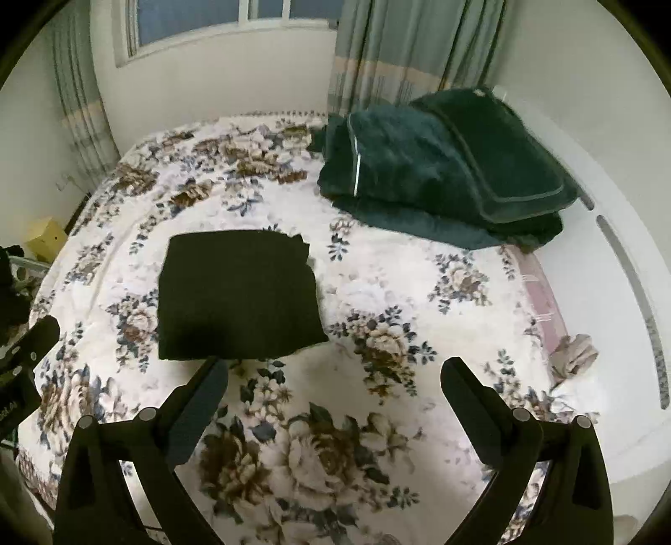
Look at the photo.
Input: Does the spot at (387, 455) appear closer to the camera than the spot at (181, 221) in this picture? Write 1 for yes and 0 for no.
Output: 1
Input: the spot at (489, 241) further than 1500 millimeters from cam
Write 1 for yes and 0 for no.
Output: 0
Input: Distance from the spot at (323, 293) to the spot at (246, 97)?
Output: ~1242 millimeters
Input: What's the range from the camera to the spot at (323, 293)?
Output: ~551 millimeters
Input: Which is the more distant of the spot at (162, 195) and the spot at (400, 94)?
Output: the spot at (400, 94)
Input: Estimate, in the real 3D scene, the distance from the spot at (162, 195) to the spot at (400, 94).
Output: ~1225 millimeters
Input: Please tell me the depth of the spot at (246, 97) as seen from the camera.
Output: ~1061 millimeters
